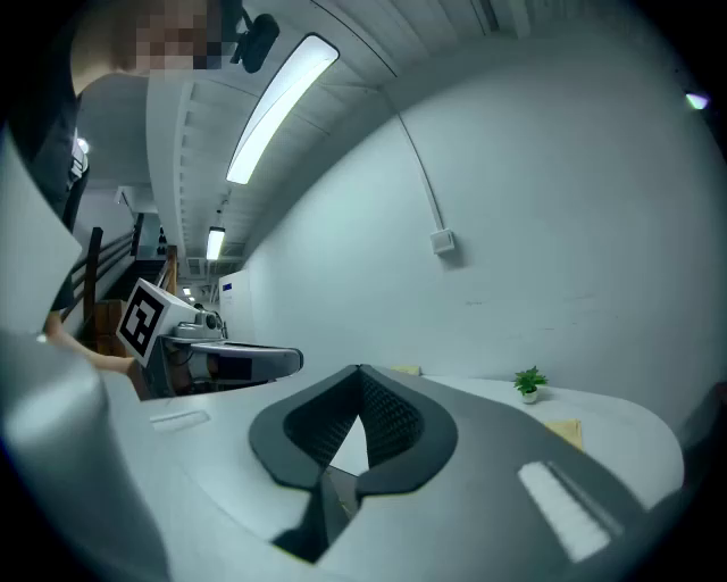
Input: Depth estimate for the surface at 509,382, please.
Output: about 475 millimeters
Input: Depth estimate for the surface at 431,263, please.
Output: about 709 millimeters
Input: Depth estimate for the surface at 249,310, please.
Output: about 2524 millimeters
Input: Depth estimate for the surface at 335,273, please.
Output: about 1104 millimeters
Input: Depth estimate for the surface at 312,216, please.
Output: about 1247 millimeters
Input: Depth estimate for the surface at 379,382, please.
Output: about 87 millimeters
